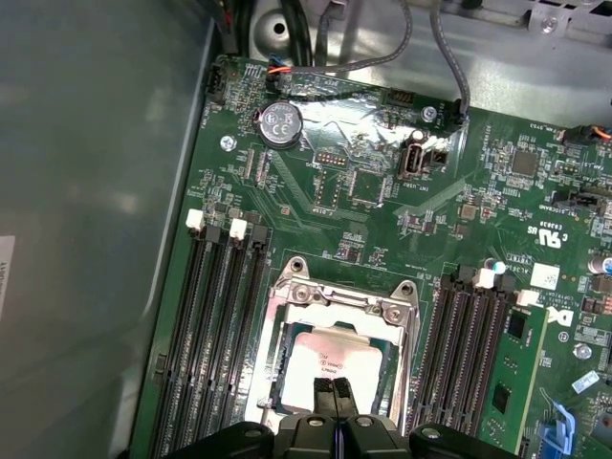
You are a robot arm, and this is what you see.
The cpu cover at (343, 308) is at a depth of 182 millimetres.
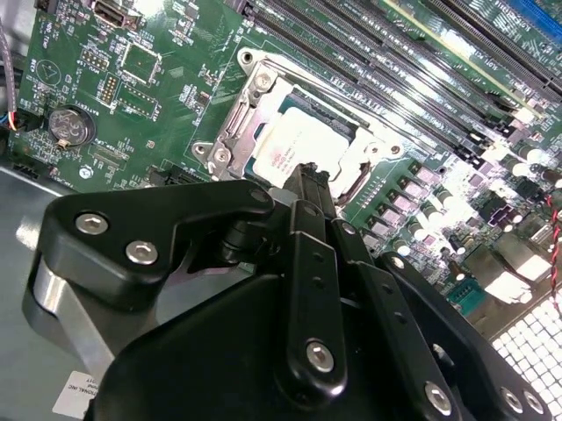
The cpu cover at (254, 96) is at a depth of 177 millimetres.
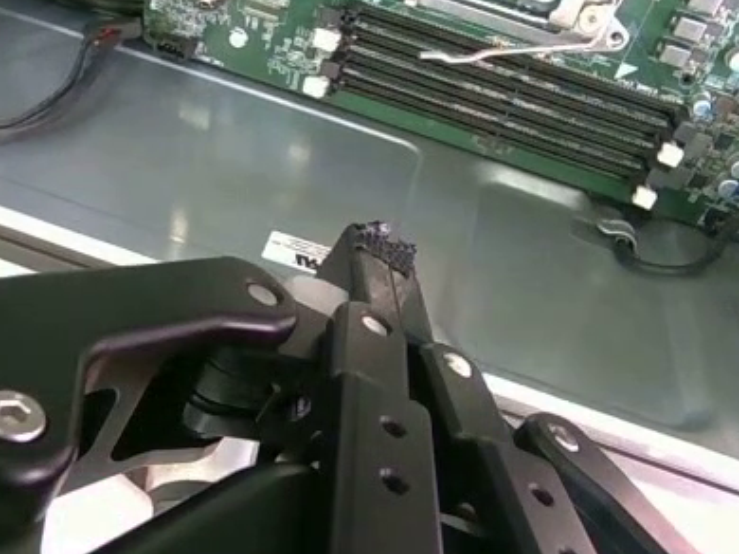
The spot at pixel (315, 167) is at a depth of 301 millimetres.
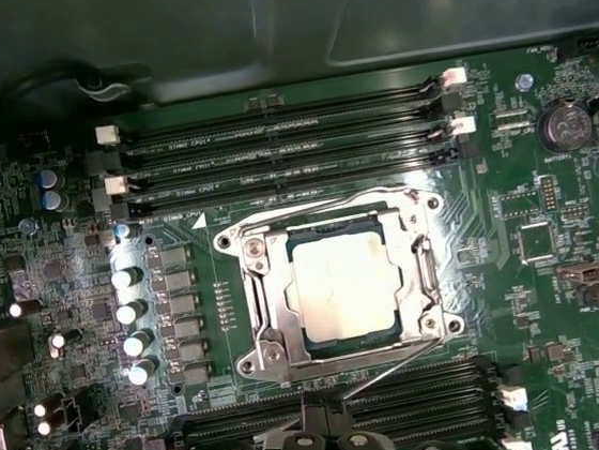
The cpu cover at (271, 296) is at a depth of 180 millimetres.
